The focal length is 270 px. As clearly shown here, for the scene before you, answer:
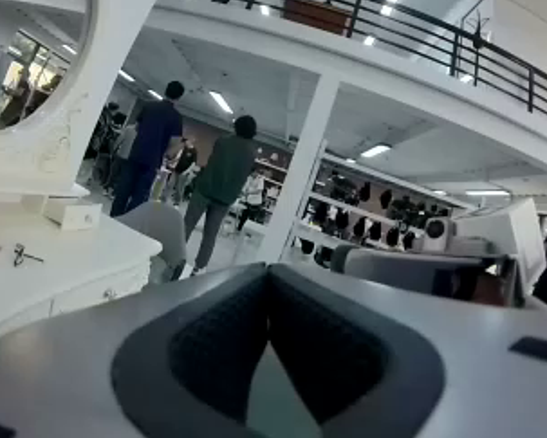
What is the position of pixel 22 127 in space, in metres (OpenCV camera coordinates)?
(-0.740, -0.213, 0.594)

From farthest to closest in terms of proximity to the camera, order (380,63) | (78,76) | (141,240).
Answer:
(380,63) > (141,240) > (78,76)

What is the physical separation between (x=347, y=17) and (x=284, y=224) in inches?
97.74

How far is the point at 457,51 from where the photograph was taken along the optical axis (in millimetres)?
2641

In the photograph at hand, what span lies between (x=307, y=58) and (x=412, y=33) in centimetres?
155.2

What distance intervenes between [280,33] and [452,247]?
2.896 metres

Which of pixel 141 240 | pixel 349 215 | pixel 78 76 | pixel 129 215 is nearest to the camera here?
pixel 78 76

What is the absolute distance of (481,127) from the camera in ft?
8.496

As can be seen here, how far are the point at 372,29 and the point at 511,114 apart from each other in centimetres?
200.6

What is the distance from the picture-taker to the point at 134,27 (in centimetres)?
82.0

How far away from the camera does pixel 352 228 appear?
3.203m

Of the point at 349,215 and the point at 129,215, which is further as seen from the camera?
the point at 349,215

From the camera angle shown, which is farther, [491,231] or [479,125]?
[479,125]

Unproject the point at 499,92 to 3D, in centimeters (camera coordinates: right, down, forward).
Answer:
(292.8, -137.9, 265.3)

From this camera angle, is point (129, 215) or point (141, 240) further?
point (129, 215)

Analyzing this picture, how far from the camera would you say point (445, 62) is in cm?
265.6

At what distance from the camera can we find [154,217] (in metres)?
1.495

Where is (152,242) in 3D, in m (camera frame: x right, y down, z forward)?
(-0.449, 0.104, 1.005)

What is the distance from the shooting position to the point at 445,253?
0.211 meters

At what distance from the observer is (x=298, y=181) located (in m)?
2.683

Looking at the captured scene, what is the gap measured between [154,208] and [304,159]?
5.221ft

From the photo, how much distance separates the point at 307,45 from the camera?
244.0 cm

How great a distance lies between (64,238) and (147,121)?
2285mm
